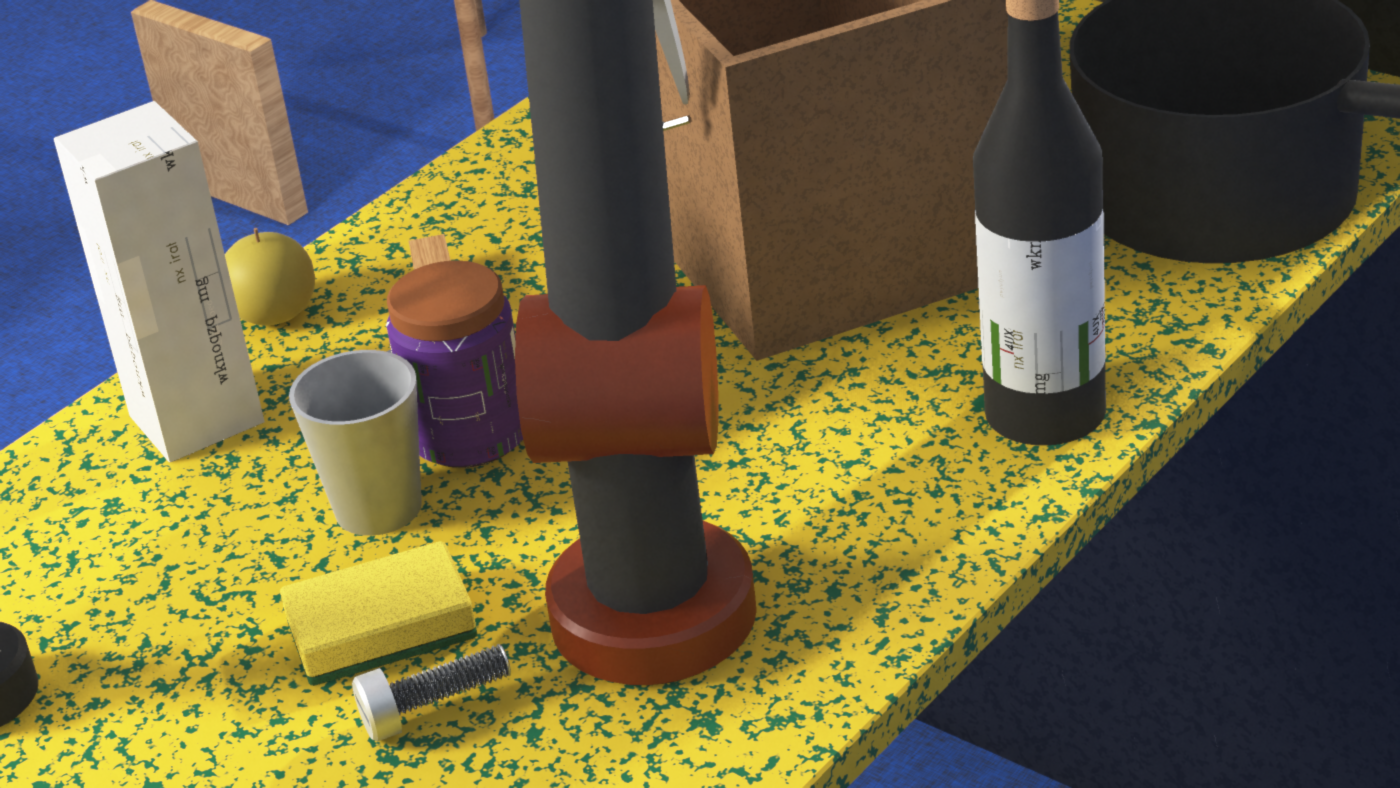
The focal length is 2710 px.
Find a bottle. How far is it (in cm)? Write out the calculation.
Position in the image: (1040, 245)
Edges: (976, 223), (1102, 221)
Span in pixels = sqrt((1102 - 976)^2 + (223 - 221)^2) = 126 px
Physical span: about 7.4 cm
Distance from the camera = focal length * physical span / span in pixels = 2710 * 7.4 / 126 = 159.2 cm
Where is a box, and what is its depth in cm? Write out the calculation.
Position in the image: (161, 278)
Edges: (118, 114), (209, 445)
Span in pixels = sqrt((209 - 118)^2 + (445 - 114)^2) = 343 px
Physical span: about 22.6 cm
Distance from the camera = focal length * physical span / span in pixels = 2710 * 22.6 / 343 = 178.6 cm
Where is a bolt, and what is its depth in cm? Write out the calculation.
Position in the image: (422, 689)
Edges: (359, 711), (507, 659)
Span in pixels = sqrt((507 - 359)^2 + (711 - 659)^2) = 157 px
Physical span: about 8.9 cm
Distance from the camera = focal length * physical span / span in pixels = 2710 * 8.9 / 157 = 153.6 cm
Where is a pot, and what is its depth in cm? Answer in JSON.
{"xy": [1233, 159], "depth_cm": 177.3}
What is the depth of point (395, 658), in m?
1.57
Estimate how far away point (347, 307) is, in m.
1.89
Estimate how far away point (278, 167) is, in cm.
364.3
